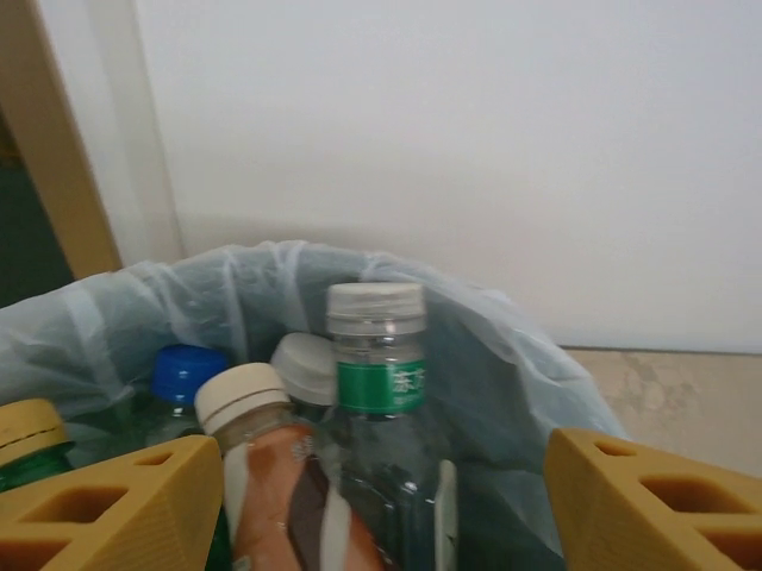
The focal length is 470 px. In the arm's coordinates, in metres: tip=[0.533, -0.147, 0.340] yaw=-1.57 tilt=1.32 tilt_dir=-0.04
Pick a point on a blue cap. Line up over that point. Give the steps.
Blue cap: at (183, 368)
Going straight down, the gripper lands at: (346, 562)
Error right in the picture ≈ -0.073 m
Error up in the picture ≈ 0.076 m
Picture right, in the arm's axes = (cos(yaw), sin(yaw)) = (cos(-1.57), sin(-1.57)) = (0.001, -1.000)
Picture up, in the arm's axes = (-sin(yaw), cos(yaw)) = (1.000, 0.001)
Move = error right × picture right + error up × picture up = -0.073 × (0.001, -1.000) + 0.076 × (1.000, 0.001) = (0.076, 0.073) m
New position = tip + move = (0.533, -0.147) + (0.076, 0.073) = (0.609, -0.074) m
Length of the move = √(0.076² + 0.073²) = 0.105 m
Lined up to begin with (within 0.02 m)? 0.105 ≥ 0.02, so no
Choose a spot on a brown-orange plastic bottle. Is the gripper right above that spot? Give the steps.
Brown-orange plastic bottle: at (292, 524)
Going straight down, the gripper lands at: (346, 562)
Error right in the picture ≈ -0.017 m
Error up in the picture ≈ 0.008 m
Picture right, in the arm's axes = (cos(yaw), sin(yaw)) = (cos(-1.57), sin(-1.57)) = (0.001, -1.000)
Picture up, in the arm's axes = (-sin(yaw), cos(yaw)) = (1.000, 0.001)
Move = error right × picture right + error up × picture up = -0.017 × (0.001, -1.000) + 0.008 × (1.000, 0.001) = (0.008, 0.017) m
New position = tip + move = (0.533, -0.147) + (0.008, 0.017) = (0.541, -0.130) m
Length of the move = √(0.008² + 0.017²) = 0.019 m
Lined up (within 0.02 m)? 0.019 < 0.02, so yes
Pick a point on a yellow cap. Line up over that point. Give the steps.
Yellow cap: at (30, 422)
Going straight down, the gripper lands at: (346, 562)
Error right in the picture ≈ -0.100 m
Error up in the picture ≈ 0.028 m
Picture right, in the arm's axes = (cos(yaw), sin(yaw)) = (cos(-1.57), sin(-1.57)) = (0.001, -1.000)
Picture up, in the arm's axes = (-sin(yaw), cos(yaw)) = (1.000, 0.001)
Move = error right × picture right + error up × picture up = -0.100 × (0.001, -1.000) + 0.028 × (1.000, 0.001) = (0.028, 0.100) m
New position = tip + move = (0.533, -0.147) + (0.028, 0.100) = (0.561, -0.047) m
Length of the move = √(0.028² + 0.100²) = 0.104 m
Lined up to begin with (within 0.02 m)? 0.104 ≥ 0.02, so no
